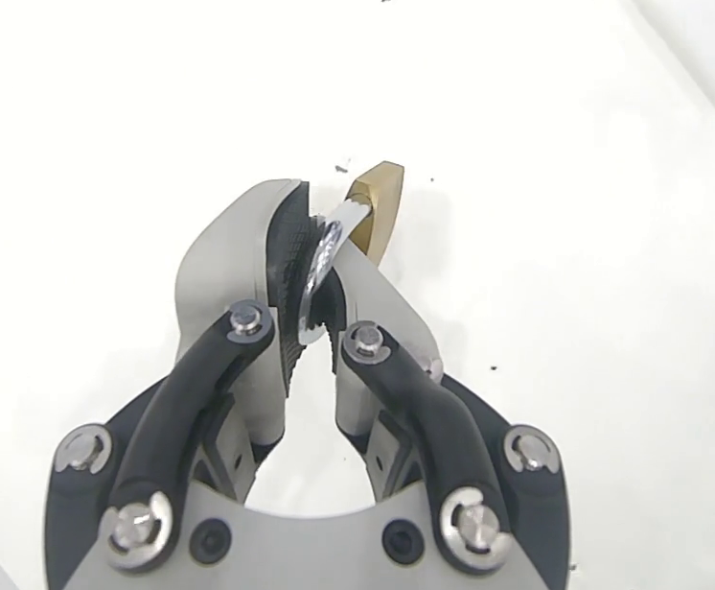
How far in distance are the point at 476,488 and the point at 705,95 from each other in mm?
188

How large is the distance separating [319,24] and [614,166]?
127 mm

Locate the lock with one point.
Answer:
(381, 202)

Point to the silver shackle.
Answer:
[319,265]

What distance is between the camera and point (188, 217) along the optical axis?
177 mm

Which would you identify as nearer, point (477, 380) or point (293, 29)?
point (293, 29)

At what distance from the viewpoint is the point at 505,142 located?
175 millimetres

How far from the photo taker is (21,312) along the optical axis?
0.596ft

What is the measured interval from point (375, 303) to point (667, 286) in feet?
0.493

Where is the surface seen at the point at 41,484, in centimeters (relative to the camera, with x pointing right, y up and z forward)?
(-13.7, -8.4, 19.6)

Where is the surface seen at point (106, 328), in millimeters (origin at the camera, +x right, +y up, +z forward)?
(-104, -15, 184)

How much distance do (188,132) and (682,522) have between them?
26.1 cm

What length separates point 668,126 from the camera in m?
0.176

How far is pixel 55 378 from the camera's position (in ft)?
0.615

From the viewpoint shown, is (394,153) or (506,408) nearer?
(394,153)

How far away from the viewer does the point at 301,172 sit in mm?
175

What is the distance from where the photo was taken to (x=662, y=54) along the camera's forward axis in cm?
17.0

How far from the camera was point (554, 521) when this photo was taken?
0.243ft
